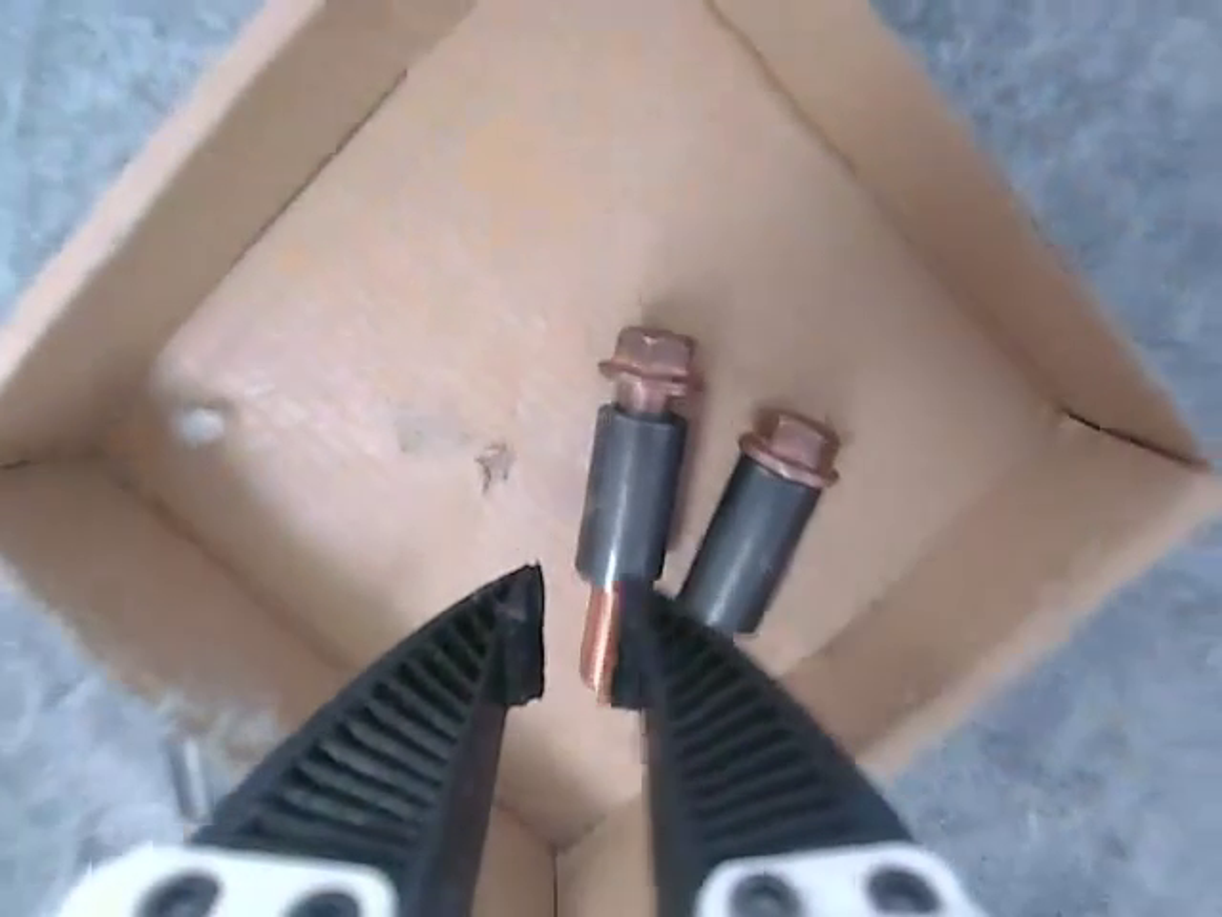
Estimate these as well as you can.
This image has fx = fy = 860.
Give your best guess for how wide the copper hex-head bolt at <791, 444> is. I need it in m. 0.012 m
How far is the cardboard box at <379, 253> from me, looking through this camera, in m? 0.169 m
